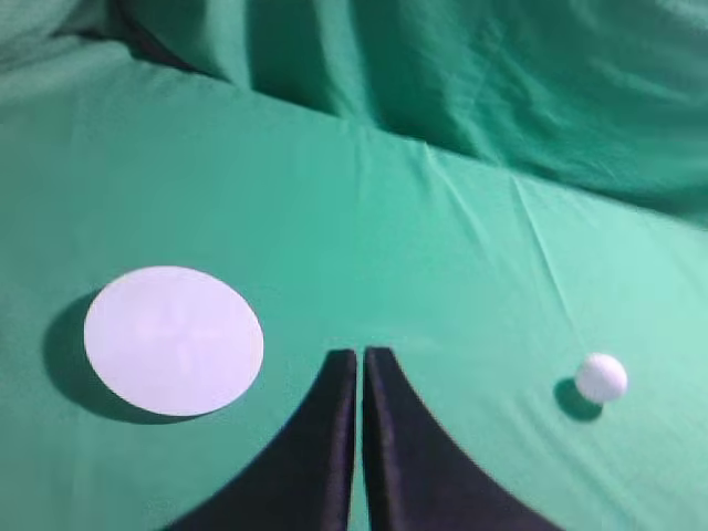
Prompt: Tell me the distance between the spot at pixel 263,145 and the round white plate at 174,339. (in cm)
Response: Approximately 29 cm

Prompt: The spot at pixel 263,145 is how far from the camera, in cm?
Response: Approximately 60 cm

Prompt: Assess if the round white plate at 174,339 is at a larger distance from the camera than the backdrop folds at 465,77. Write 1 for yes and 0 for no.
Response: 0

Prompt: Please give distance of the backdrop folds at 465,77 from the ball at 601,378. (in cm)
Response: Approximately 42 cm

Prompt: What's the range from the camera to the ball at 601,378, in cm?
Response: Approximately 43 cm

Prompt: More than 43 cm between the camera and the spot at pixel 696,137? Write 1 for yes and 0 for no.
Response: 1

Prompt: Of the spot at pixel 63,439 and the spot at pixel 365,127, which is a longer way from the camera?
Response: The spot at pixel 365,127

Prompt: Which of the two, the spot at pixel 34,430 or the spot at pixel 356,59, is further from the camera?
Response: The spot at pixel 356,59

